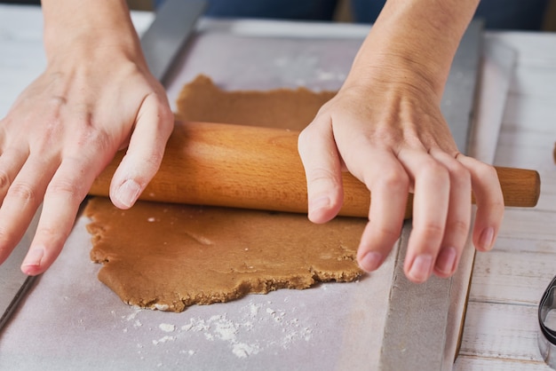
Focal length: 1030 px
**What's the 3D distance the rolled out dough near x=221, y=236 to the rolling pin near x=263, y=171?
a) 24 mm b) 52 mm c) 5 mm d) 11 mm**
b)

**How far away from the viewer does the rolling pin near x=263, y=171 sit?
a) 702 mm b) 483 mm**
a)

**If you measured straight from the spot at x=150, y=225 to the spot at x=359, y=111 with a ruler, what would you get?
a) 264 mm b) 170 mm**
b)

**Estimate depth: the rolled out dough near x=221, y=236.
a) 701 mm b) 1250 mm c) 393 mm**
a)

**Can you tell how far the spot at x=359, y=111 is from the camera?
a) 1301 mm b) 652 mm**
b)

